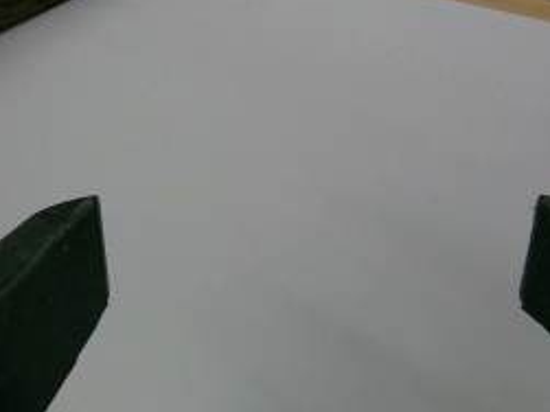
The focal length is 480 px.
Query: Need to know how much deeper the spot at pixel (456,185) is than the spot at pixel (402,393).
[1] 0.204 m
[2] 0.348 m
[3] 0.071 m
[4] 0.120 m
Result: [3] 0.071 m
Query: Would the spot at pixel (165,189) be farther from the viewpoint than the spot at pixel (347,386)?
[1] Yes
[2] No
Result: [1] Yes
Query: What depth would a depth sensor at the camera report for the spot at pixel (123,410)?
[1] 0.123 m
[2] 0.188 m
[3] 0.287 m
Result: [2] 0.188 m
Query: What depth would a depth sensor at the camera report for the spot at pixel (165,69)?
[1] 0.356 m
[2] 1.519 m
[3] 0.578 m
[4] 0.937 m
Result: [1] 0.356 m
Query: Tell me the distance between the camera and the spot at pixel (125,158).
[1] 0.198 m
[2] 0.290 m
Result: [2] 0.290 m
